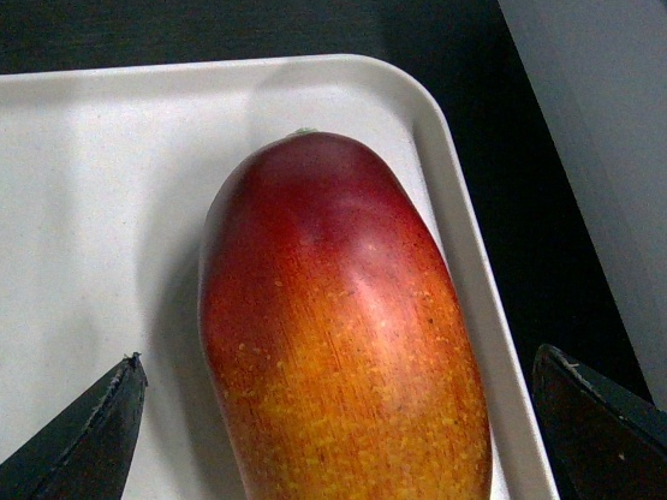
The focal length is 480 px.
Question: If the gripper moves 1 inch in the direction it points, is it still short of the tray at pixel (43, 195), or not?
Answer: yes

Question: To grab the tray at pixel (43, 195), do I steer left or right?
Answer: left

